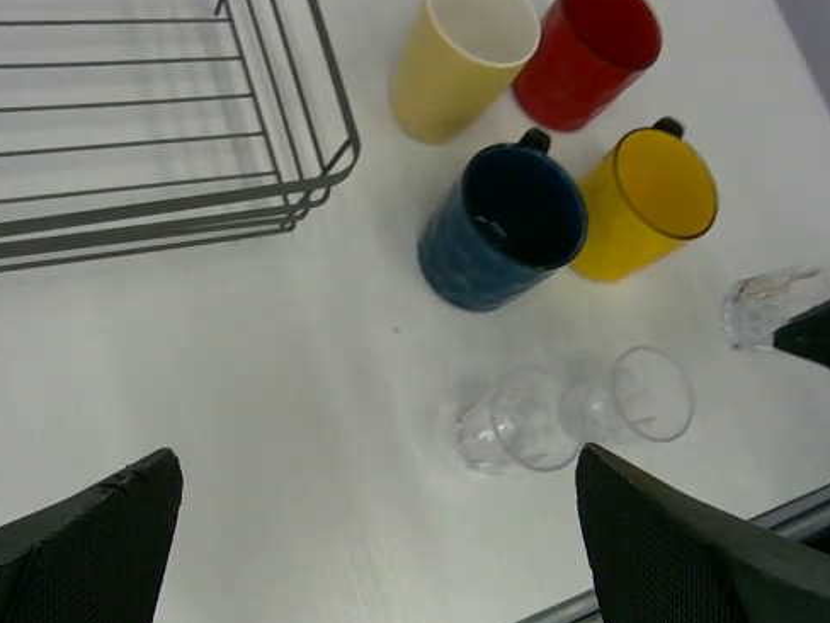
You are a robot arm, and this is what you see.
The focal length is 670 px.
Give me the depth of the dark blue mug. Answer in metres. Answer: 0.482 m.
Relative to my gripper, is the dark blue mug on the left or the right? Answer: Right.
